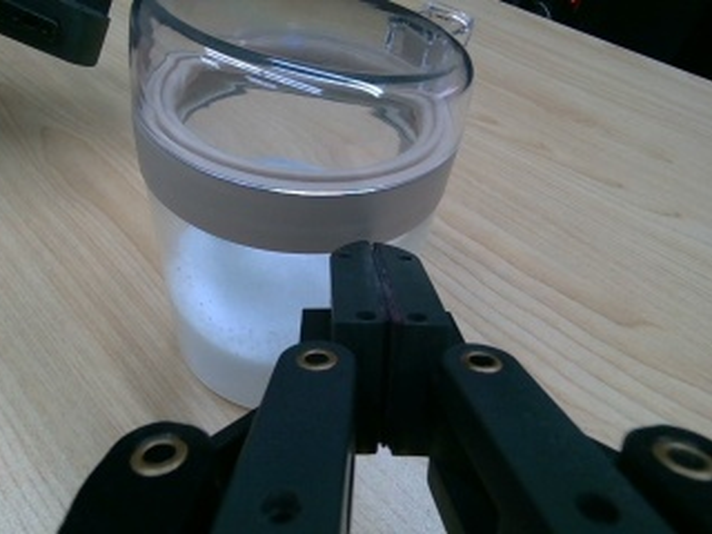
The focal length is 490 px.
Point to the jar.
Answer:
[299,167]

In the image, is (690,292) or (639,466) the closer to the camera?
(639,466)

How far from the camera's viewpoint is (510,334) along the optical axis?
196mm

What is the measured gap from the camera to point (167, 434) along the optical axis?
0.195 ft

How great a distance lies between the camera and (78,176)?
0.733 ft

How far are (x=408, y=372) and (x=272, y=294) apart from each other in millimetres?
53

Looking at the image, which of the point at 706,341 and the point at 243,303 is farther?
the point at 706,341

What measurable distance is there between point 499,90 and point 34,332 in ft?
1.070

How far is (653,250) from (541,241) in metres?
0.058

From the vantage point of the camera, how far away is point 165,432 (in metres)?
0.060

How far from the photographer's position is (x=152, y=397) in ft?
0.504

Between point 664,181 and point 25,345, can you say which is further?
point 664,181

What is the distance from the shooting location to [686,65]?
139.0cm

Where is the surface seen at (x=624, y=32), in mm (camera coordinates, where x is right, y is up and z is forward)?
(775, 681, 1434)

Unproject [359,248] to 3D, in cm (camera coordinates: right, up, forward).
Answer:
(0.1, 0.4, 10.9)

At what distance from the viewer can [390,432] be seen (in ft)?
0.269

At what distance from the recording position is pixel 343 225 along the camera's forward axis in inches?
4.26

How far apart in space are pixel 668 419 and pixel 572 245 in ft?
0.296
